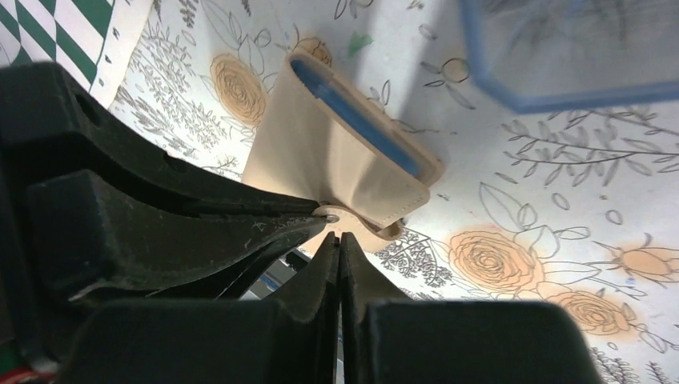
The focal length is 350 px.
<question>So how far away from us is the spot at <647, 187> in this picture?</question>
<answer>9.9 centimeters</answer>
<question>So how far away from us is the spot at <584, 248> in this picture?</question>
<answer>12.3 centimeters</answer>
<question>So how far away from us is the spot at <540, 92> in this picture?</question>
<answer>9.9 centimeters</answer>
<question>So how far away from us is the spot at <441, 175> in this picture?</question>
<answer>13.8 centimeters</answer>
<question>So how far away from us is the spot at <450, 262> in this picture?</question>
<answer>17.0 centimeters</answer>
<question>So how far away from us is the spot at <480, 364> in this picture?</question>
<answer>3.0 centimeters</answer>
